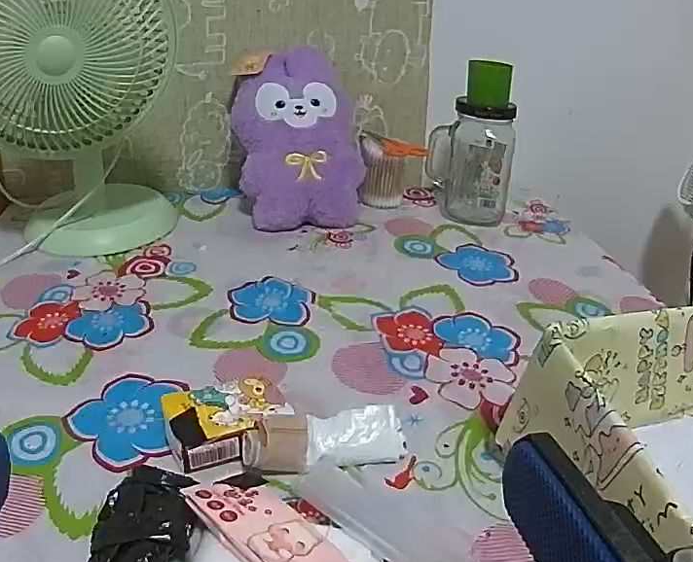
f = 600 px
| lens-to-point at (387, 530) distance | 30.6 centimeters |
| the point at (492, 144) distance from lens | 65.9 centimeters |
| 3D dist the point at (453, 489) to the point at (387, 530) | 5.2 centimeters |
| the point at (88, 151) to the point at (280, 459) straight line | 36.1 centimeters |
